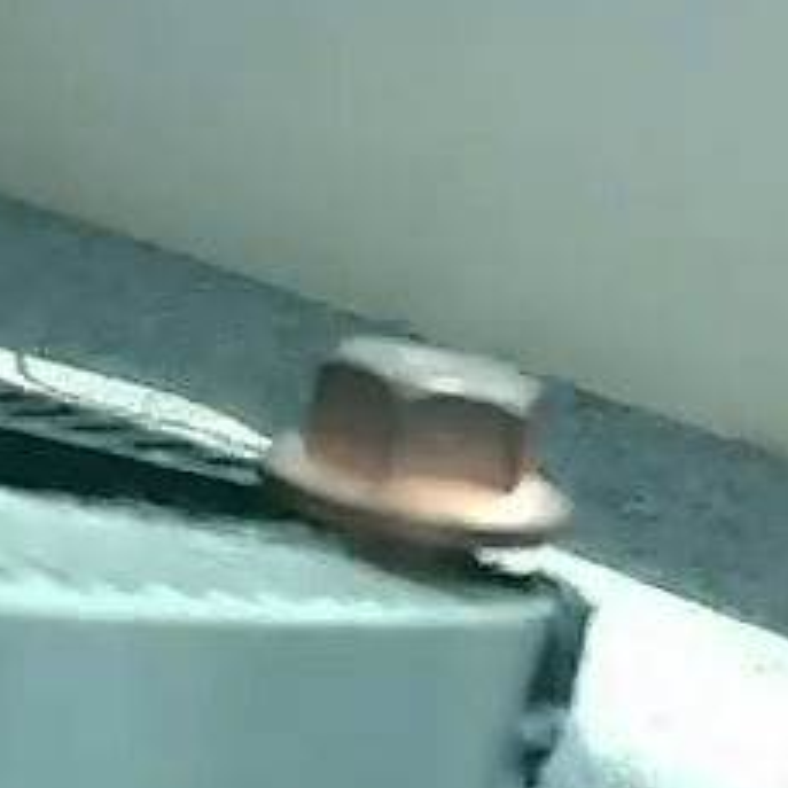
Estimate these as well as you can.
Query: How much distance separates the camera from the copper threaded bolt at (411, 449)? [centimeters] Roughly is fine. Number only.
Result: 10
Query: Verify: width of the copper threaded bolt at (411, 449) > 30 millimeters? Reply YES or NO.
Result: NO
